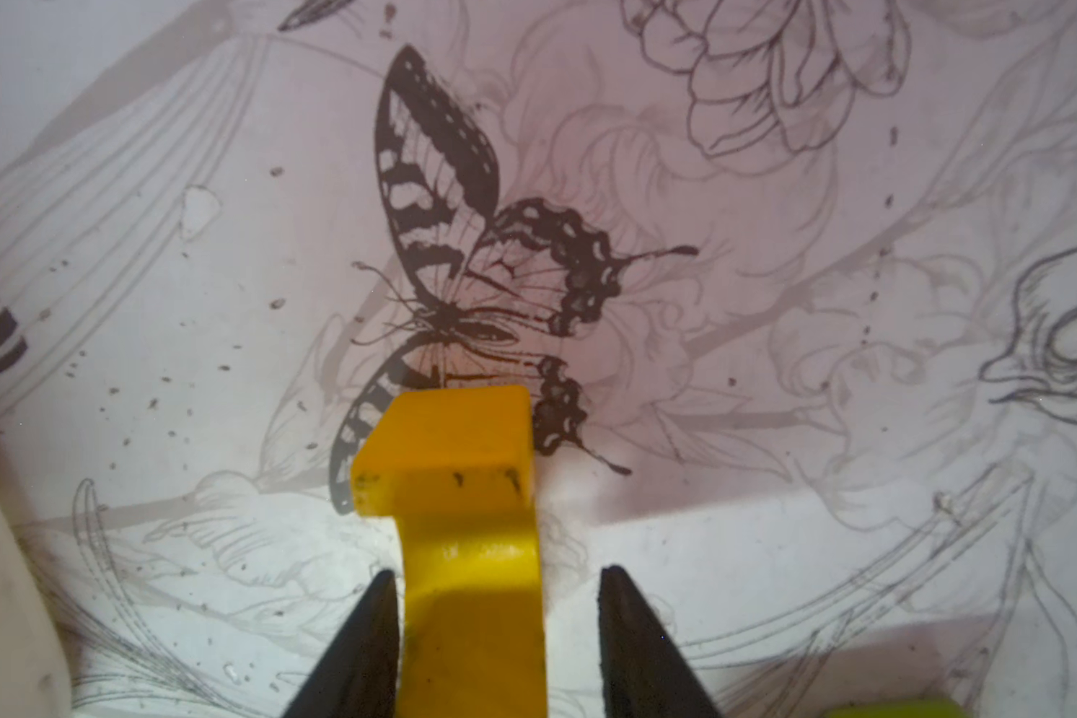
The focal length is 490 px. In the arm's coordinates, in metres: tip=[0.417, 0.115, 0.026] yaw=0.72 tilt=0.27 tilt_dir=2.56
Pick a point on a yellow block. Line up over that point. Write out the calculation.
Yellow block: at (461, 497)
Going straight down, the gripper lands at: (500, 599)
Gap right in the picture ≈ -0.005 m
Gap up in the picture ≈ 0.027 m
Picture right, in the arm's axes = (cos(yaw), sin(yaw)) = (cos(0.72), sin(0.72)) = (0.752, 0.659)
Picture up, in the arm's axes = (-sin(yaw), cos(yaw)) = (-0.659, 0.752)
Move = gap right × picture right + gap up × picture up = -0.005 × (0.752, 0.659) + 0.027 × (-0.659, 0.752) = (-0.022, 0.017) m
Target = tip + move = (0.417, 0.115) + (-0.022, 0.017) = (0.395, 0.132) m
Length of the move = √((-0.022)² + 0.017²) = 0.028 m
Already lined up (within 0.02 m)? 0.028 ≥ 0.02, so no
